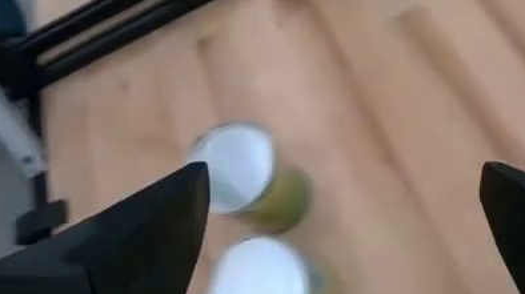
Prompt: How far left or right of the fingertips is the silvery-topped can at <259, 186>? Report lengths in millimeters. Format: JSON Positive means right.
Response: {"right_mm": -46}

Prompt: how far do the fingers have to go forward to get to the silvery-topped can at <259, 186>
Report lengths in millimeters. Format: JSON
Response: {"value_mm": 152}

